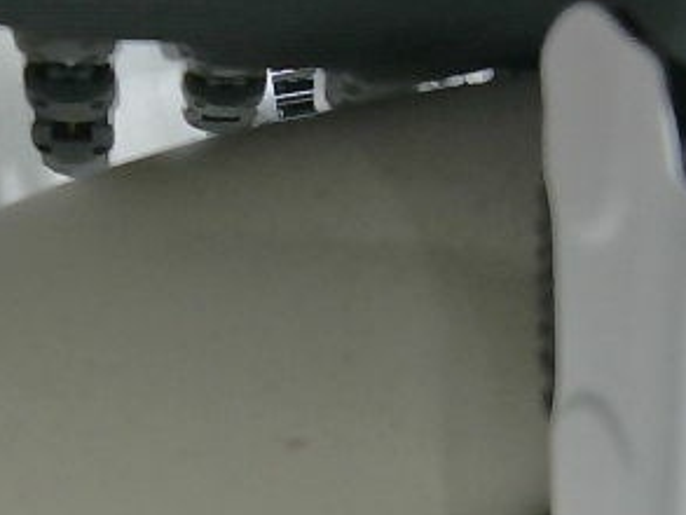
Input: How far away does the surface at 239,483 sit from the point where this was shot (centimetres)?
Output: Approximately 11.3 centimetres.
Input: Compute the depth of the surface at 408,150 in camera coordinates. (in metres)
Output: Approximately 0.117 metres.
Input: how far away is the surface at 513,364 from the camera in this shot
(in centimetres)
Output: Approximately 10.6 centimetres.
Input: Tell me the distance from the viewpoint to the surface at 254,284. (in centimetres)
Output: Approximately 11.4 centimetres.
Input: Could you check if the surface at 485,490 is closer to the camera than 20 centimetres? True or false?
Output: True.
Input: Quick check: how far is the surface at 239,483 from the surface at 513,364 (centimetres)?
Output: Approximately 3.1 centimetres.
